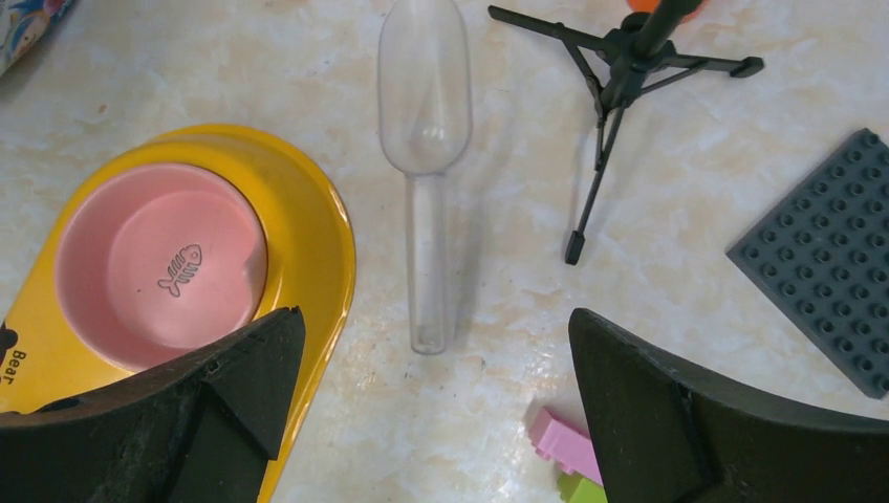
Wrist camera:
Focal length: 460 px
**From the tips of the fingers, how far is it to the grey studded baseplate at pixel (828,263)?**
29.9 cm

